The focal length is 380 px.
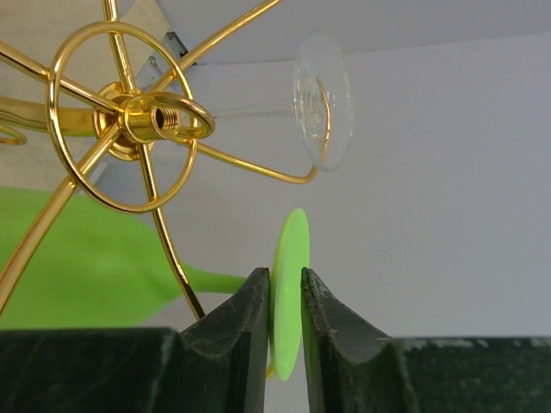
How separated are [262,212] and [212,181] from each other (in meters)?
0.090

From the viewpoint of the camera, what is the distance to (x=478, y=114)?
14.94 inches

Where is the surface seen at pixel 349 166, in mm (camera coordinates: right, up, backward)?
(80, 43, -396)

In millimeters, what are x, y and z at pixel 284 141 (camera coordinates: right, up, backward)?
(11, 78, -452)

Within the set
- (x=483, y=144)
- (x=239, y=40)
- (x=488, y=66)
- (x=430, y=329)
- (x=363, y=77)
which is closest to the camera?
(x=430, y=329)

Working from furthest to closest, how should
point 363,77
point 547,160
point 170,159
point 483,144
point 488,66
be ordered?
point 170,159 > point 363,77 > point 488,66 > point 483,144 > point 547,160

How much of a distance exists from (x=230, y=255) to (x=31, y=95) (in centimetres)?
26.6

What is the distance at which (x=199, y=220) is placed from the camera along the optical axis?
0.426m

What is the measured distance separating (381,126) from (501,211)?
0.155 metres

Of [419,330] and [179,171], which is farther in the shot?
[179,171]

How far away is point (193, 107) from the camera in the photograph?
0.344 ft

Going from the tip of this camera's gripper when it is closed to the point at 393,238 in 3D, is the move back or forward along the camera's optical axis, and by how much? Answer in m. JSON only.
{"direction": "forward", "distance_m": 0.189}

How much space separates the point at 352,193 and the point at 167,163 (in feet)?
0.846

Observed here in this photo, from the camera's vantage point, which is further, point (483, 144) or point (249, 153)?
point (249, 153)

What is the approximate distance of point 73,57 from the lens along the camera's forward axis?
0.434 m

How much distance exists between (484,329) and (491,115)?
0.719 feet

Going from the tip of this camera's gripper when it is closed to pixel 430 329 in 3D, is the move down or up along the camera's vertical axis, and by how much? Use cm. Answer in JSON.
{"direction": "down", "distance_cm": 7.2}

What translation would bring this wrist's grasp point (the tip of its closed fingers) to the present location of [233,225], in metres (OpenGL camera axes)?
(-0.049, 0.007, -0.257)

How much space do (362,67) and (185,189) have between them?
27.4cm

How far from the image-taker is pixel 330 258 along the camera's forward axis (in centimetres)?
35.0

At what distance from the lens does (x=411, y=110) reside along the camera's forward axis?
41.0cm

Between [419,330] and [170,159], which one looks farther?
[170,159]

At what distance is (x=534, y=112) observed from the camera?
361mm

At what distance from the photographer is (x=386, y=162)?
0.382 metres

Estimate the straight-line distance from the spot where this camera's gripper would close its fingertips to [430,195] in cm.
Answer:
24.6

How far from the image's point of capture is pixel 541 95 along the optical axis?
0.369 meters

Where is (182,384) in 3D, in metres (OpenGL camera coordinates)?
(-0.010, -0.018, -0.038)
